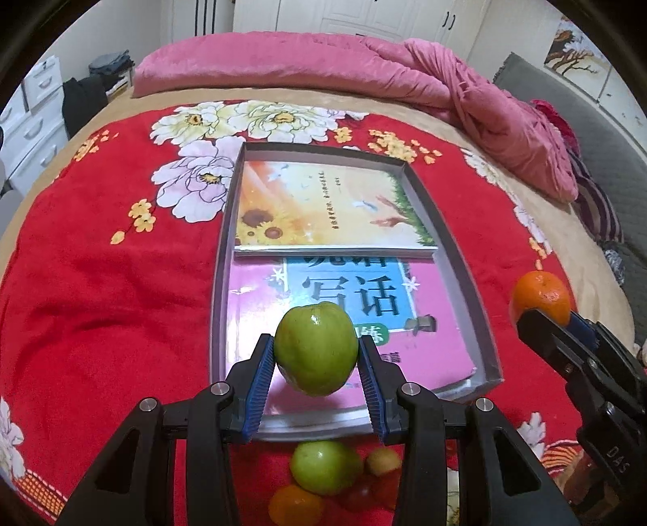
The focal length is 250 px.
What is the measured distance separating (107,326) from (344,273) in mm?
224

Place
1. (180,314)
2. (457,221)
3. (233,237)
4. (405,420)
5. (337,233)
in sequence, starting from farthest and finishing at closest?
1. (457,221)
2. (337,233)
3. (233,237)
4. (180,314)
5. (405,420)

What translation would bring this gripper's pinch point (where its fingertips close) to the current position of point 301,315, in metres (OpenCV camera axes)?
(-0.007, -0.019, -0.026)

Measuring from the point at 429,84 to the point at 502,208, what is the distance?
18.39 inches

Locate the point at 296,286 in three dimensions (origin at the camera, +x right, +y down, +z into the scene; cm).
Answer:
(-1.8, 0.8, 20.6)

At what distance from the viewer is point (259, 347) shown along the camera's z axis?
10.4cm

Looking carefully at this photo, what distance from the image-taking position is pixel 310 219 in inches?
9.31

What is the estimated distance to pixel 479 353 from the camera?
0.619 feet

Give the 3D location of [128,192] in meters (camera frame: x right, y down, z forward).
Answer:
(-0.221, -0.098, 0.215)

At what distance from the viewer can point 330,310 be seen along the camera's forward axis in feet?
0.355

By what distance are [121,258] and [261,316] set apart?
0.145 m

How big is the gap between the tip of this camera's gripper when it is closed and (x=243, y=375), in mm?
53

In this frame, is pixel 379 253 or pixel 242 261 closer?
pixel 242 261

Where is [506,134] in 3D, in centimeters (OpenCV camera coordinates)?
(46.6, -35.6, 41.1)

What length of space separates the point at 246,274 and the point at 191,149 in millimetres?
209

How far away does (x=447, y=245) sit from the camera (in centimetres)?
24.5

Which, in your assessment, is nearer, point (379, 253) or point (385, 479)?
point (385, 479)

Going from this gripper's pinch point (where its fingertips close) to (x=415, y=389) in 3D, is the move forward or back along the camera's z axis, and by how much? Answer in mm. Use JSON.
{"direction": "back", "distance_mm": 55}

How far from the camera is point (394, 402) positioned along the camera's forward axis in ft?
0.237

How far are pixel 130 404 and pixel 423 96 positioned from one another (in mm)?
852

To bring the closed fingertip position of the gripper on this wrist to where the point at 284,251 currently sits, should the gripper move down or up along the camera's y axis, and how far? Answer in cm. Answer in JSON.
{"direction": "up", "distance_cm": 5.6}

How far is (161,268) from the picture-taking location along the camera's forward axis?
0.606 feet

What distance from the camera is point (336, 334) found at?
0.102 meters

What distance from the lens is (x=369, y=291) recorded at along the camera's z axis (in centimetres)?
21.5

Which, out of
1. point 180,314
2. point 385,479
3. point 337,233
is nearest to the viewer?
point 385,479

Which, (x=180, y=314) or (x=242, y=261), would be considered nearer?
(x=180, y=314)

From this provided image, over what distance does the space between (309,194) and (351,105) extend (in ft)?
1.235
